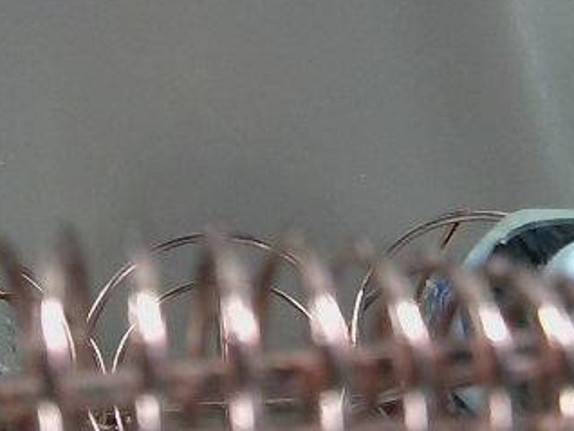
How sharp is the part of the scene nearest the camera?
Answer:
Blurry and out of focus.
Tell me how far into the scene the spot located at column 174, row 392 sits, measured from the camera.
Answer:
~14.2 cm
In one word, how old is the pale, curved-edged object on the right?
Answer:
Unknown
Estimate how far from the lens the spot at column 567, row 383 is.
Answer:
~14.5 cm
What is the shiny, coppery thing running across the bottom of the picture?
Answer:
It looks like a coil of metal wire wound in a spiral.
